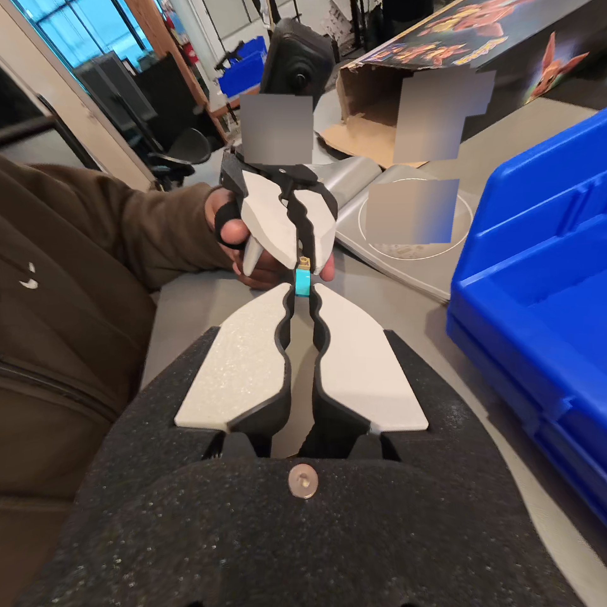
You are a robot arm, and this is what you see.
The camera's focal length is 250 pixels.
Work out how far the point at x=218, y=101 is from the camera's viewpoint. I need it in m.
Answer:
1.599 m
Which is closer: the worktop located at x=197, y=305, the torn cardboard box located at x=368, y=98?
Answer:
The worktop
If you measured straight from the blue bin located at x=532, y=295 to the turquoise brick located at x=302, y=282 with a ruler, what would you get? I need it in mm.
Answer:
136 mm
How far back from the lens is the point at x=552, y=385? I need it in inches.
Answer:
3.8 in
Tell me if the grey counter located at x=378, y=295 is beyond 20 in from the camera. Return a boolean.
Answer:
False
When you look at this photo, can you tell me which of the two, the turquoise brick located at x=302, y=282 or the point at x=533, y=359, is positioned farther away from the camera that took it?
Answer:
The turquoise brick located at x=302, y=282
